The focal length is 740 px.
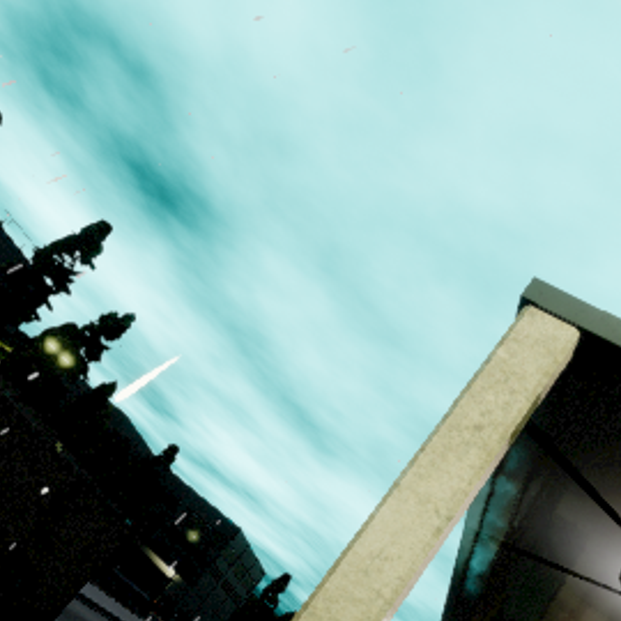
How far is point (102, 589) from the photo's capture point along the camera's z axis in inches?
2240

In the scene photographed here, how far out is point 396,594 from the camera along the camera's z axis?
267cm

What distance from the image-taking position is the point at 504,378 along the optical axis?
308 centimetres

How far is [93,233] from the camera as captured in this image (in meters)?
53.1

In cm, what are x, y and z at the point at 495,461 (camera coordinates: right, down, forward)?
(73, 60, 300)

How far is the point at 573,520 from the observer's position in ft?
15.0

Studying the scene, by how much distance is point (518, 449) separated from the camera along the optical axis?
171 inches

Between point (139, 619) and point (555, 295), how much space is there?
64301 millimetres

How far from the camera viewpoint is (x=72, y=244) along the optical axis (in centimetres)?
5209

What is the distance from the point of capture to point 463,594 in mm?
7528

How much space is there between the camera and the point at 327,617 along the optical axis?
2.63 m

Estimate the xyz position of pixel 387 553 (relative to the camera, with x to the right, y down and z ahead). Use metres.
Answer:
(0.27, 0.89, 2.73)

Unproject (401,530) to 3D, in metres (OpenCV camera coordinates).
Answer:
(0.33, 0.82, 2.77)
